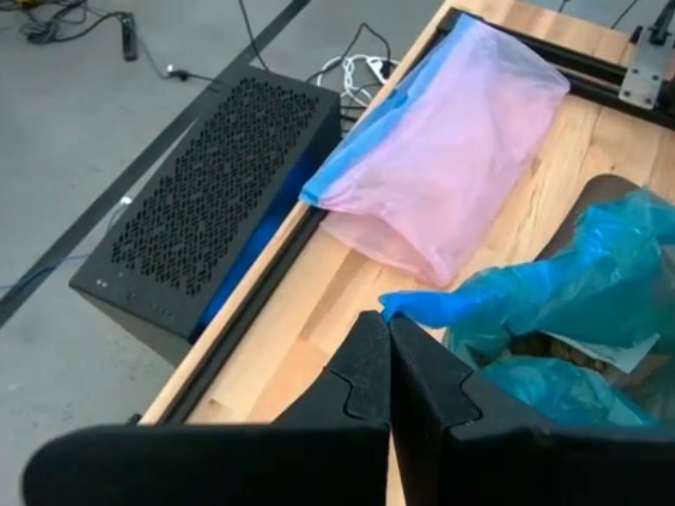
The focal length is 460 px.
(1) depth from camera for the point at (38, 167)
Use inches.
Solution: About 65.6 inches
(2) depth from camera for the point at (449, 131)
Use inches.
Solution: About 24.0 inches
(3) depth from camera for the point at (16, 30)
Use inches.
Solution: About 80.5 inches
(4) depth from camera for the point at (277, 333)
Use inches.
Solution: About 20.6 inches
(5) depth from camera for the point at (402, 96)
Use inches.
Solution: About 26.0 inches
